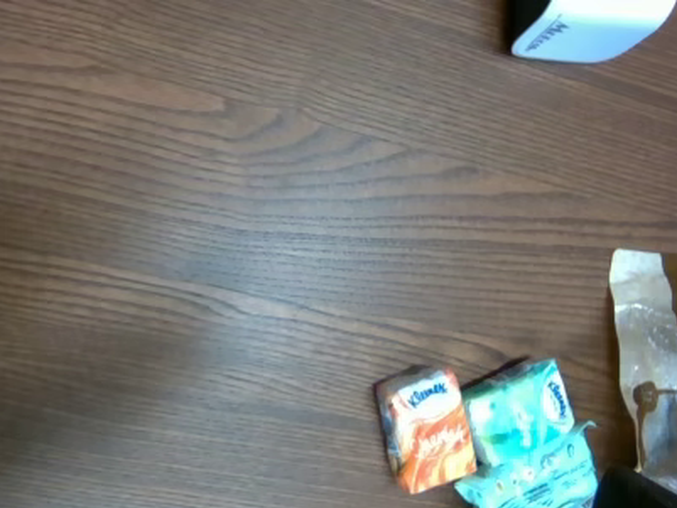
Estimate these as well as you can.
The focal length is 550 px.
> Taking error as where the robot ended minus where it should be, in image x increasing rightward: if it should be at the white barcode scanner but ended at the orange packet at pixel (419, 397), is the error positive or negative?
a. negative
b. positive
a
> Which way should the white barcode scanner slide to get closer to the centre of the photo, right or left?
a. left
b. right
a
